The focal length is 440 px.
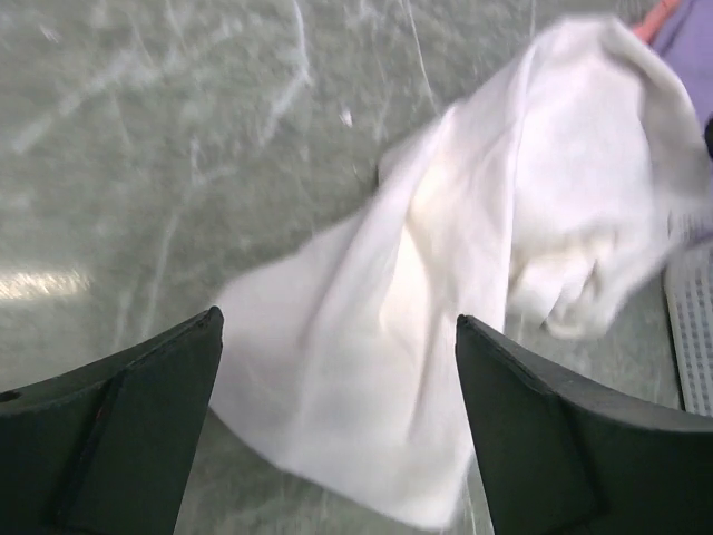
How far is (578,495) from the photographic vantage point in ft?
0.222

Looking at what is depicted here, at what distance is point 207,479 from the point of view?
23.4 centimetres

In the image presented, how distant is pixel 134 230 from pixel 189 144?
0.197 ft

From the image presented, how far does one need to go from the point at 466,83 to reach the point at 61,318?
352 mm

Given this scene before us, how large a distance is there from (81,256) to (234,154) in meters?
0.103

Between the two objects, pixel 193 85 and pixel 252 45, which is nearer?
pixel 193 85

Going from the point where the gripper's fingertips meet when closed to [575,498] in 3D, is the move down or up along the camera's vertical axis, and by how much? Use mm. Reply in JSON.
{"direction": "down", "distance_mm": 19}

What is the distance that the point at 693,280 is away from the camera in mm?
488

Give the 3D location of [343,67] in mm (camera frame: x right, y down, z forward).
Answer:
(-8, -148, 317)

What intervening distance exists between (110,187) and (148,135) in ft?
0.122

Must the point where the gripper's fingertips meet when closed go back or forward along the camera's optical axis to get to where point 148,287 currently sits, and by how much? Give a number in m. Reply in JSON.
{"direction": "forward", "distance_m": 0.083}

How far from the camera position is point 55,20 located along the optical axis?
226mm

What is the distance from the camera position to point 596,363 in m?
0.428

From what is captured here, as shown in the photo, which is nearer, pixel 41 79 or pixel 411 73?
pixel 41 79

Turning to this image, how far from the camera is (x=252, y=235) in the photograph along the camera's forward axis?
265 millimetres

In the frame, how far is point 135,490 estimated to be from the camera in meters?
0.093

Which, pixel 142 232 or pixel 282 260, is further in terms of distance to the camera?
pixel 282 260

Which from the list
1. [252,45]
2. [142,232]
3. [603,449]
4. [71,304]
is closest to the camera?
[603,449]

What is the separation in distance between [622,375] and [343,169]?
0.365 metres

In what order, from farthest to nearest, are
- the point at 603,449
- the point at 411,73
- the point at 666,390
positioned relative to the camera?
the point at 666,390, the point at 411,73, the point at 603,449

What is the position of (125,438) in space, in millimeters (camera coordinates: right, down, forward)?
(-47, 34, 88)

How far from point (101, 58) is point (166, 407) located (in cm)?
21.6

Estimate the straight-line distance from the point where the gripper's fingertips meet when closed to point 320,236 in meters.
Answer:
0.143

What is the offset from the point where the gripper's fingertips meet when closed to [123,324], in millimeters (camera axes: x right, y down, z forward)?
(-114, 10, 74)

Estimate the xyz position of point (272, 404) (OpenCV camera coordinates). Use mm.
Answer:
(-45, 73, 239)

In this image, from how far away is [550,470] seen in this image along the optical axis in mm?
77

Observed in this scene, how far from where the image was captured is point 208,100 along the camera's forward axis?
262 mm
